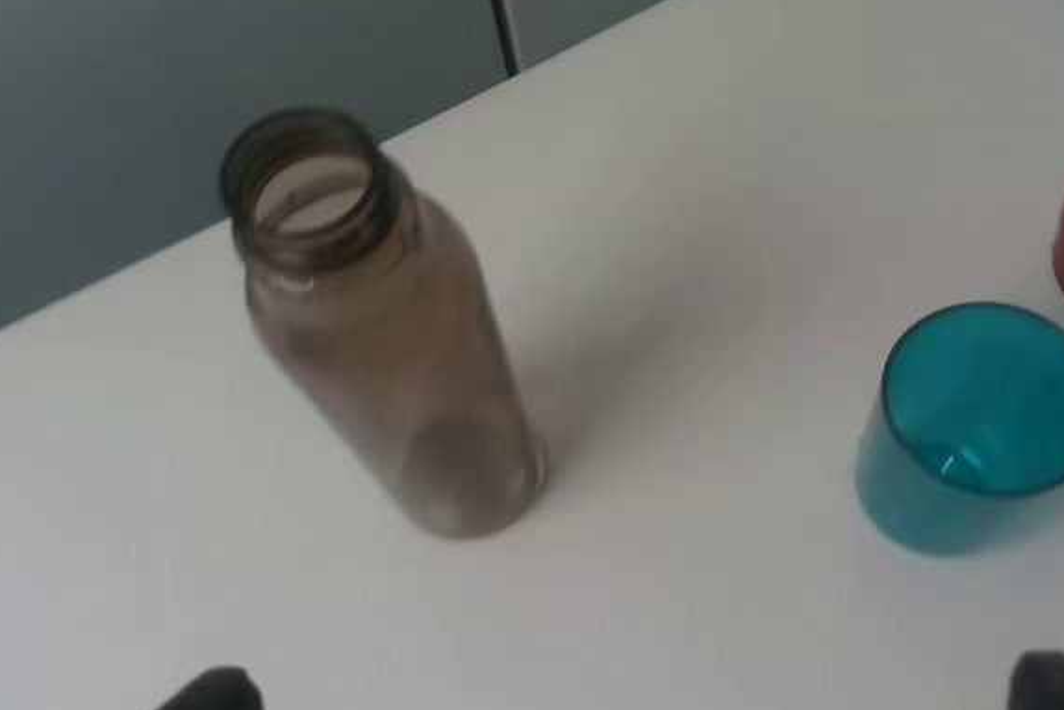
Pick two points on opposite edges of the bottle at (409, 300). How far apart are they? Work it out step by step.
Real span ≈ 6.1 cm
Edges: (304, 390), (471, 248)
Apparent span = sqrt((471 - 304)^2 + (390 - 248)^2) = 219 px
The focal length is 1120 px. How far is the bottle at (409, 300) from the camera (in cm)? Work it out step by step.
Depth = focal length * real span / apparent span = 1120 * 6.1 / 219 = 31.2 cm
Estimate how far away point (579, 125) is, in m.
0.544
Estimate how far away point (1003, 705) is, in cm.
42.1
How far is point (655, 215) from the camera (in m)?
0.519
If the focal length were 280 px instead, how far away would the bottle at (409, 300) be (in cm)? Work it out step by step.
Depth = focal length * real span / apparent span = 280 * 6.1 / 219 = 7.8 cm
